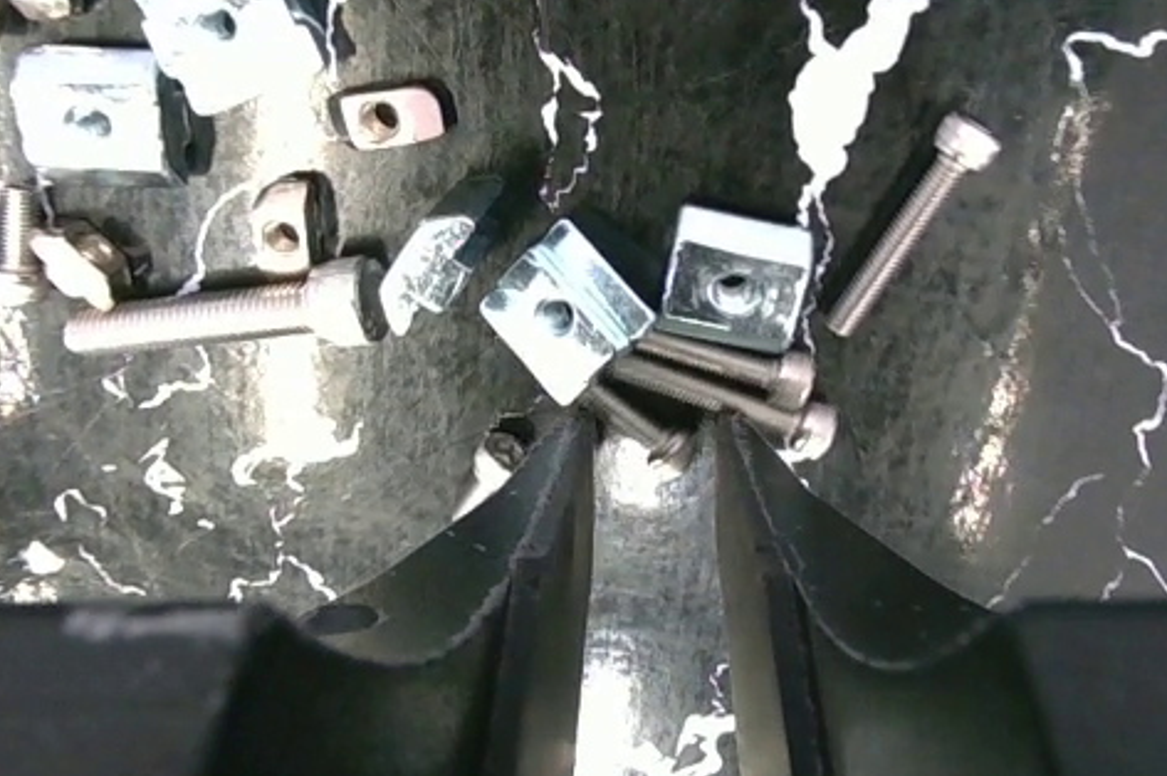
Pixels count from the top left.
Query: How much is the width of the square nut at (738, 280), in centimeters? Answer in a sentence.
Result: To fit around the square nut at (738, 280), the fingers should spread 2.0 cm.
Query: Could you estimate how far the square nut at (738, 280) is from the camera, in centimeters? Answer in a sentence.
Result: The range from the camera to the square nut at (738, 280) is 13.7 cm.
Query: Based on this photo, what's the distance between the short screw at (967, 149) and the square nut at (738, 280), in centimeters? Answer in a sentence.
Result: The square nut at (738, 280) lies at a distance from the short screw at (967, 149) of about 3.6 cm.
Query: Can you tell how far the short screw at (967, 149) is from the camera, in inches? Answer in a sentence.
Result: Relative to the camera, the short screw at (967, 149) sits at a depth of 5.1 in.
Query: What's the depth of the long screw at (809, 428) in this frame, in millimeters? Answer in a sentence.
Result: The long screw at (809, 428) is at a depth of 150 mm.
